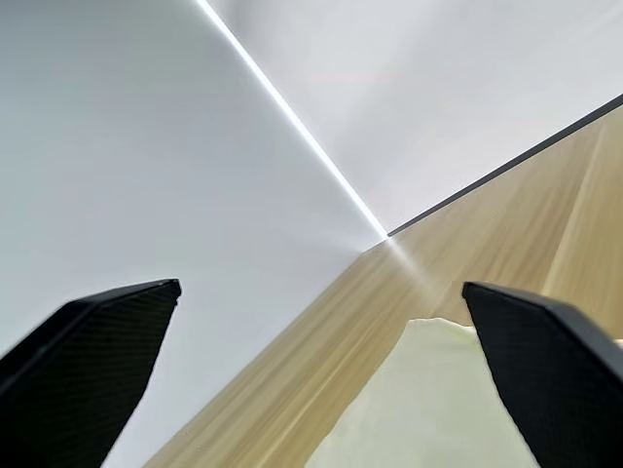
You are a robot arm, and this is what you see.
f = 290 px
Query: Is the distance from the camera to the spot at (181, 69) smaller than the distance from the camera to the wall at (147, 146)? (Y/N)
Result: N
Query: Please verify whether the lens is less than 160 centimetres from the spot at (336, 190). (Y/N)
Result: Y
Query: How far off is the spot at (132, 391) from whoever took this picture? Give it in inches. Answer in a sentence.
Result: In this image, the depth of the spot at (132, 391) is roughly 2.9 inches.
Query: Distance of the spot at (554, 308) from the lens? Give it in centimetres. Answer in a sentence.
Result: The spot at (554, 308) appears at a camera distance of 6.4 centimetres.
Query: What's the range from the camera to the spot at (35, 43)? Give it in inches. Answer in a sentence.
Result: In this image, the depth of the spot at (35, 43) is roughly 24.7 inches.
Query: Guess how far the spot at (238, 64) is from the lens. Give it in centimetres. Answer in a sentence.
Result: The spot at (238, 64) sits 87.4 centimetres from the camera.
